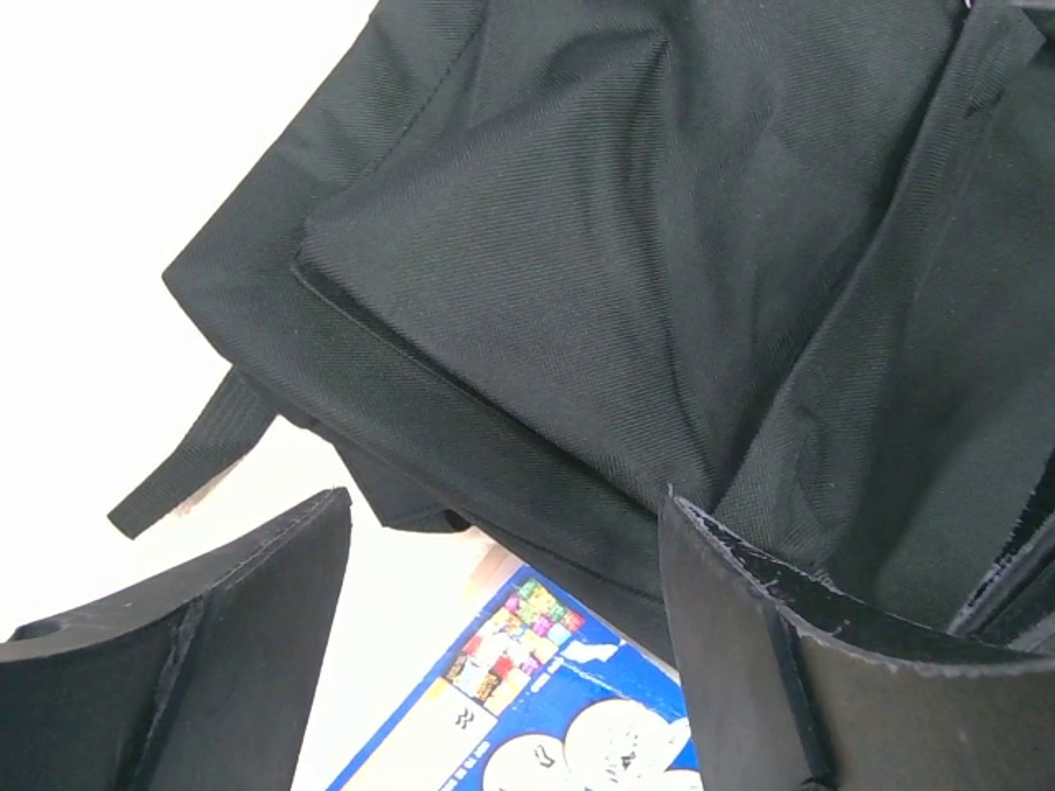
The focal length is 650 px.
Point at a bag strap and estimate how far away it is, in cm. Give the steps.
Position in the image: (236, 416)
Edge pixels: (135, 536), (256, 392)
Span in the image = sqrt((256 - 135)^2 + (536 - 392)^2) = 188 px
True span: about 7.4 cm
Depth = focal length * true span / span in the image = 650 * 7.4 / 188 = 25.6 cm
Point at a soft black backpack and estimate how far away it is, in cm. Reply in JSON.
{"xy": [590, 267], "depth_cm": 18.9}
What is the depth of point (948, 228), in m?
0.234
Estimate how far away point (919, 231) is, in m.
0.201
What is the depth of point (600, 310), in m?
0.189
